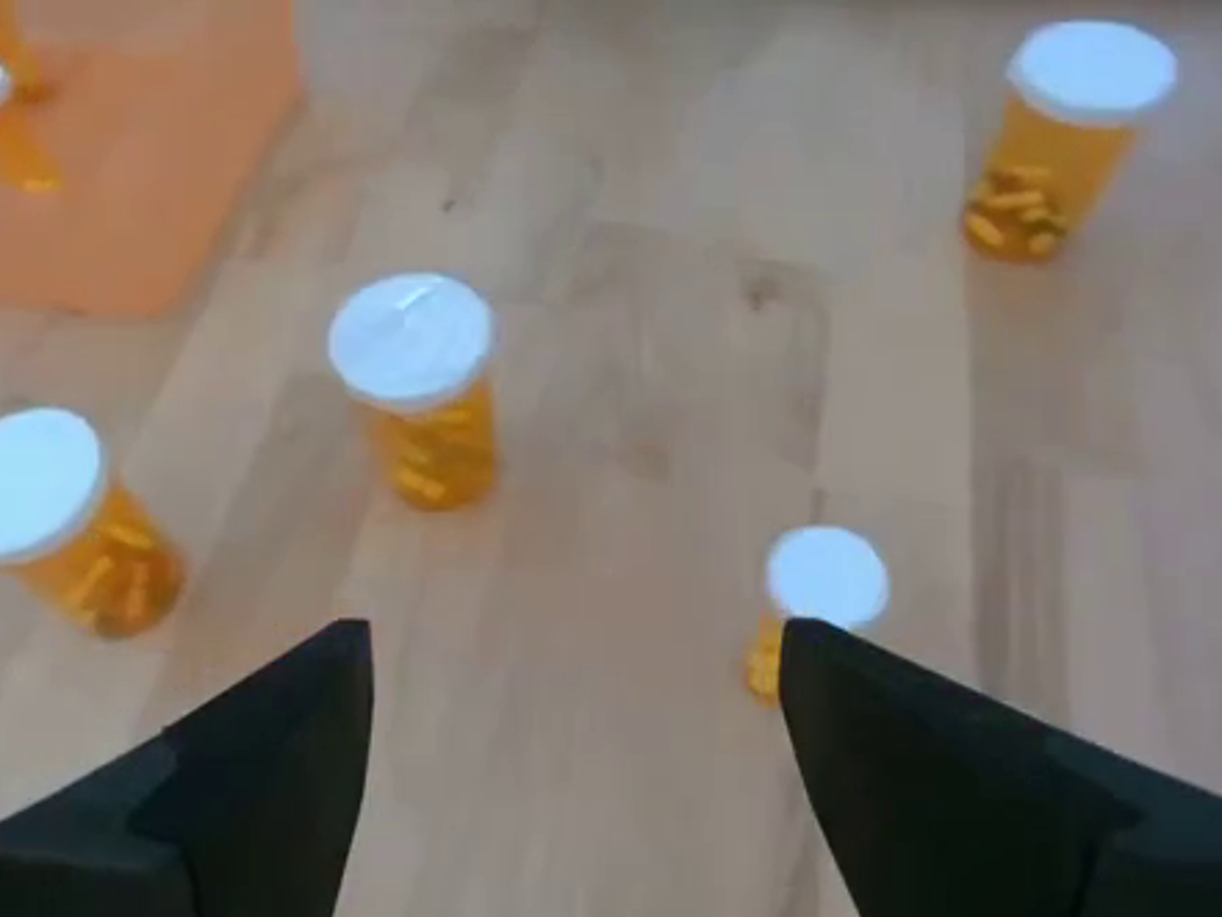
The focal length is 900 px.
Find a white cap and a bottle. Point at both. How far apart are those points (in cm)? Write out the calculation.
White cap: at (411, 336), depth ≈ 24.6 cm
Bottle: at (34, 508), depth ≈ 22.8 cm
Gap in the image plane ≈ 10.6 cm
Depth gap = 24.6 - 22.8 = 1.8 cm
Total distance = √(gap in the image plane² + depth gap²) = √(10.6² + 1.8²) = 10.8 cm
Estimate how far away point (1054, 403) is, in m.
0.292
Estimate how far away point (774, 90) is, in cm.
38.4
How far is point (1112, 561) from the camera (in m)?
0.263
